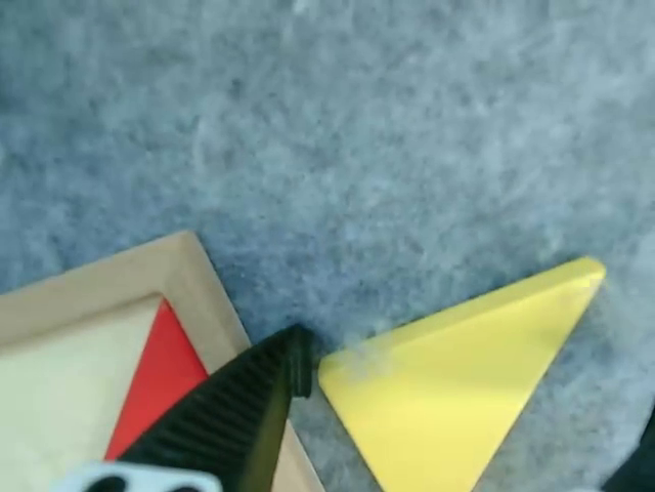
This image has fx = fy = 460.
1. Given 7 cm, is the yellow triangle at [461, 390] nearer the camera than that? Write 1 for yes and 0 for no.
0
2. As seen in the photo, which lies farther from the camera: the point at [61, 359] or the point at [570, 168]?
point at [61, 359]
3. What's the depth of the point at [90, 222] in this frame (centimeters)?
10.9
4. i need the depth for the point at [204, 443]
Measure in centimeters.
8.2
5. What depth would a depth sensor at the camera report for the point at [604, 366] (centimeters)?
11.4
